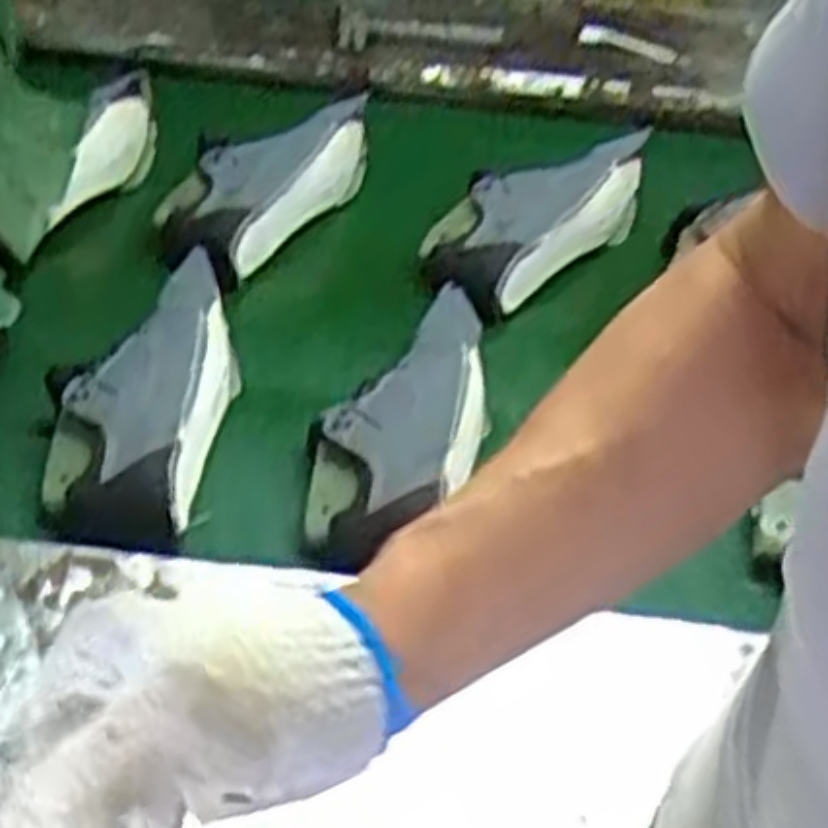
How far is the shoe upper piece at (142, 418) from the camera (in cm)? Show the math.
Edge pixels: (197, 245), (82, 542)
Real size ~ 27.0 cm
Size in the image = sqrt((197 - 82)**2 + (542 - 245)**2) = 318 px
Focal length ~ 1280 px
Distance from the camera = focal length * real size / size in the image = 1280 * 27.0 / 318 = 108.7 cm
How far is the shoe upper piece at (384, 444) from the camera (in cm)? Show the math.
Edge pixels: (483, 360), (302, 548)
Real size ~ 21.8 cm
Size in the image = sqrt((483 - 302)**2 + (548 - 360)**2) = 261 px
Distance from the camera = focal length * real size / size in the image = 1280 * 21.8 / 261 = 106.9 cm
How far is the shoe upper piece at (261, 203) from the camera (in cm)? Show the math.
Edge pixels: (163, 254), (367, 98)
Real size ~ 26.3 cm
Size in the image = sqrt((367 - 163)**2 + (254 - 98)**2) = 257 px
Distance from the camera = focal length * real size / size in the image = 1280 * 26.3 / 257 = 131.0 cm
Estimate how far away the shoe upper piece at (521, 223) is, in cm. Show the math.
Edge pixels: (424, 276), (652, 127)
Real size ~ 27.8 cm
Size in the image = sqrt((652 - 424)**2 + (276 - 127)**2) = 272 px
Distance from the camera = focal length * real size / size in the image = 1280 * 27.8 / 272 = 130.8 cm
